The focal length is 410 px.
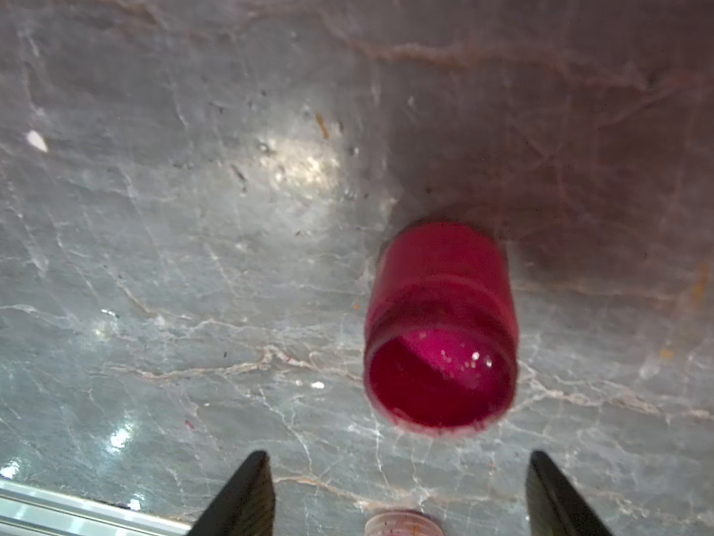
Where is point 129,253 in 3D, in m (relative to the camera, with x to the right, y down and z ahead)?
(-0.062, -0.004, 0.122)

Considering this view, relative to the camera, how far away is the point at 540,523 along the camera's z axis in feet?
0.289

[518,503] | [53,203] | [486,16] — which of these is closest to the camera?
[486,16]

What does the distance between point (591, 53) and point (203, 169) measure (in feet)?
0.284

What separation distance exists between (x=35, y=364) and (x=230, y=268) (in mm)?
92

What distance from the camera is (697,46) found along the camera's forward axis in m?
0.067

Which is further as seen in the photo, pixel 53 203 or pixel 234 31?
pixel 53 203

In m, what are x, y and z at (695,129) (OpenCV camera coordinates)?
(0.068, -0.026, 0.074)

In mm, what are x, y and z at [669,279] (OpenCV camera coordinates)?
(76, 2, 93)

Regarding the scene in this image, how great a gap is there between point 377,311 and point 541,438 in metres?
0.087

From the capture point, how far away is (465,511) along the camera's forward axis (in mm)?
167

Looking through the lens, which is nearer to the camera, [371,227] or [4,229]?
[371,227]

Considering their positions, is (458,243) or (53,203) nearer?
(458,243)

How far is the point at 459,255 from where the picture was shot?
3.40 inches

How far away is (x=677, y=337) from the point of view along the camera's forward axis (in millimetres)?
102

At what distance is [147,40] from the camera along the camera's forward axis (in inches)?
3.44

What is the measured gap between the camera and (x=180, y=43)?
0.283ft

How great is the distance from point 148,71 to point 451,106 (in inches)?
2.53

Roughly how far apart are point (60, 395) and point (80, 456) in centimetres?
3.9

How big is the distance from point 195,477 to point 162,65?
0.514 ft

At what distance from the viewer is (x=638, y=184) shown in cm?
8.2

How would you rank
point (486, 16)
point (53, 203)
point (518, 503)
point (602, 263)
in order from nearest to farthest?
point (486, 16)
point (602, 263)
point (53, 203)
point (518, 503)

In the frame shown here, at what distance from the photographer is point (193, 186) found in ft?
0.345
